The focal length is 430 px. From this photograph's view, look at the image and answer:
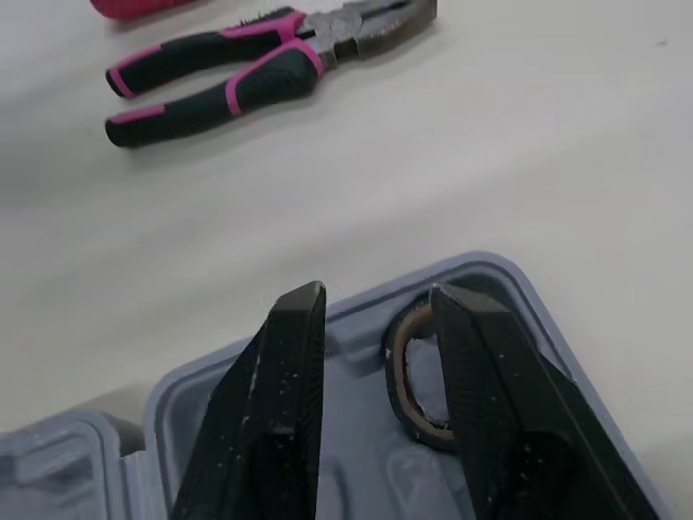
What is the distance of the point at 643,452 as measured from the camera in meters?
0.12

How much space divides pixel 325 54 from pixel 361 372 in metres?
0.14

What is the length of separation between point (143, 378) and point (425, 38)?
0.615ft

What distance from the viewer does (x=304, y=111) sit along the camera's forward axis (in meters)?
0.19

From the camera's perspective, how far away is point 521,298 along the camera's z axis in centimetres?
12.5

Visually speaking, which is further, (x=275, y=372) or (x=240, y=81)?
(x=240, y=81)

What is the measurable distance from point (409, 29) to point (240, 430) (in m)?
0.18

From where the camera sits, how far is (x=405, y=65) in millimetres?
190

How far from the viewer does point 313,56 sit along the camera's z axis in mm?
181

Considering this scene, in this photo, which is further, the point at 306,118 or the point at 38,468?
the point at 306,118

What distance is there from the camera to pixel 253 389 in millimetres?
63

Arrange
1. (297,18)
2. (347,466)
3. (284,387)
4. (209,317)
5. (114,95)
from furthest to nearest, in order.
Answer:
(114,95)
(297,18)
(209,317)
(347,466)
(284,387)

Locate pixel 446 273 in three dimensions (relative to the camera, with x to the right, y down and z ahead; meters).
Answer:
(0.031, 0.003, 0.129)

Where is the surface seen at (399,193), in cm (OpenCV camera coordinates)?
(2.0, -2.7, 16.5)

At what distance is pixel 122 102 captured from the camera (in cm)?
21.7

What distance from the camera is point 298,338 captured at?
0.234 feet

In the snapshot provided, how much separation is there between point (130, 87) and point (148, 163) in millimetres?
40

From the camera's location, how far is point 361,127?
18.1 centimetres

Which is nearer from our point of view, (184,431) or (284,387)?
(284,387)

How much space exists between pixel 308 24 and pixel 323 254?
10.6 centimetres

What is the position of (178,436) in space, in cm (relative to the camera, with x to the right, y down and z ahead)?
(-5.2, 5.3, 13.1)

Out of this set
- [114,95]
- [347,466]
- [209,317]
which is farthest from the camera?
[114,95]

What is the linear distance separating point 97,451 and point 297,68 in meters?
0.16
